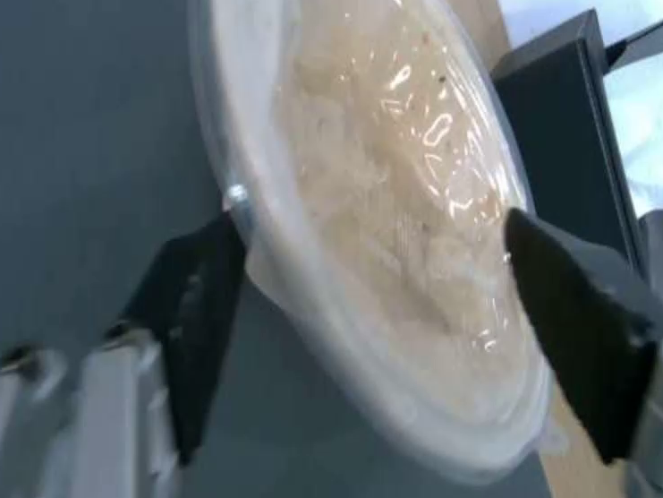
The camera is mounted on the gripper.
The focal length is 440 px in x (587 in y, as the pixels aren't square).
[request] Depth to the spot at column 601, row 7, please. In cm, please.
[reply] ~44.2 centimetres
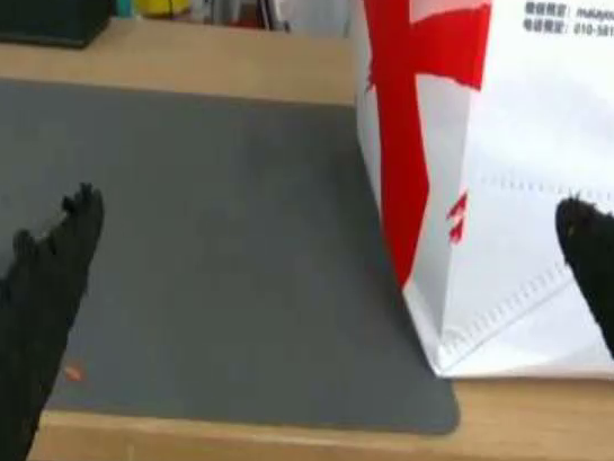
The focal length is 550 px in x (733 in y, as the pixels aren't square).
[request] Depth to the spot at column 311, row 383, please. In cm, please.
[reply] ~33.2 centimetres
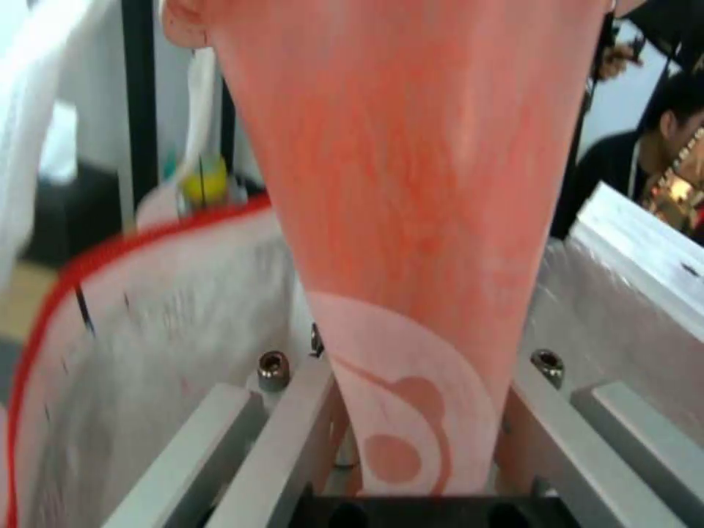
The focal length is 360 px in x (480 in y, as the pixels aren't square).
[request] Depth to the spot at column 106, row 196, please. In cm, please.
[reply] ~57.0 centimetres
